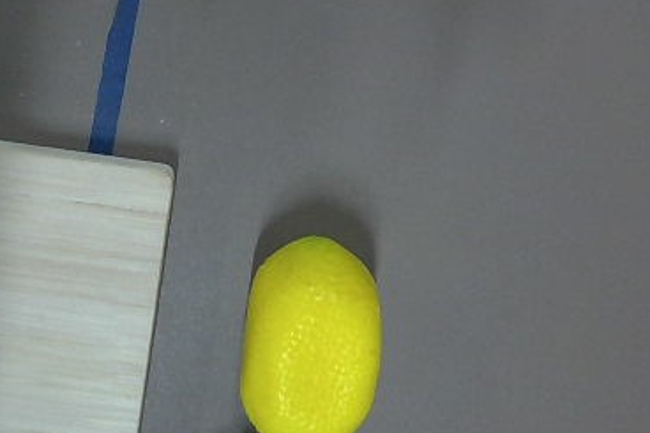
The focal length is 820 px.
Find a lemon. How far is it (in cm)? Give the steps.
Location: (313, 326)
Opposite edges: (245, 343), (379, 353)
Size in the image = sqrt((379 - 245)^2 + (353 - 343)^2) = 134 px
Actual size: about 5.0 cm
Depth = focal length * actual size / size in the image = 820 * 5.0 / 134 = 30.6 cm
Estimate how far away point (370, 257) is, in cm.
33.9
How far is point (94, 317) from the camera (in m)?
0.322
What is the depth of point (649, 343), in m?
0.350
